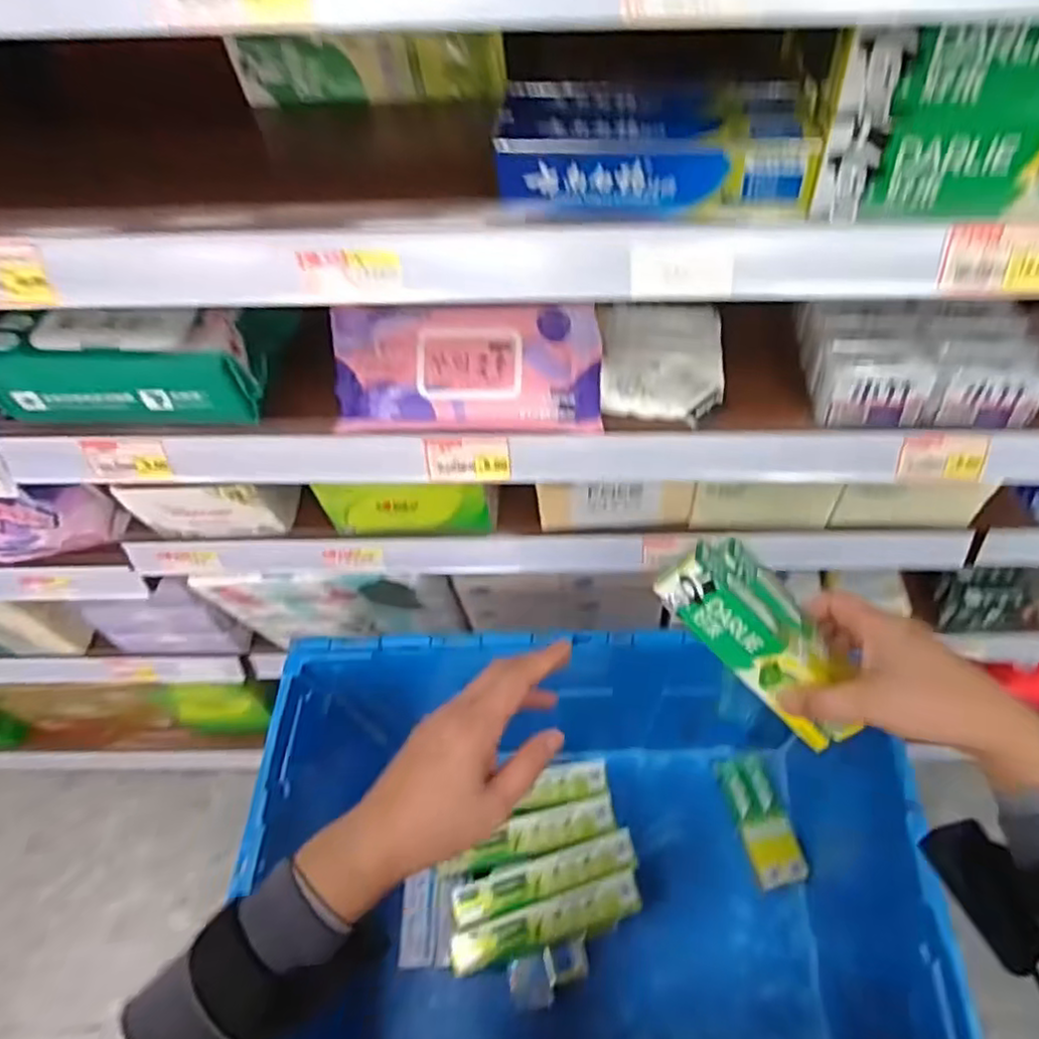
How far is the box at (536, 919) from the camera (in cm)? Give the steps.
Edge pixels: (450, 962), (639, 890)
True size: about 21.1 cm
Size in pixels = sqrt((639 - 450)^2 + (962 - 890)^2) = 202 px
Focal length: about 670 px
Distance from the camera = focal length * true size / size in pixels = 670 * 21.1 / 202 = 70.0 cm
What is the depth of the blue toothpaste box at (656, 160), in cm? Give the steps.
Edge pixels: (495, 170), (816, 164)
True size: about 19.0 cm
Size in pixels = sqrt((816 - 495)^2 + (170 - 164)^2) = 321 px
Distance from the camera = focal length * true size / size in pixels = 670 * 19.0 / 321 = 39.7 cm
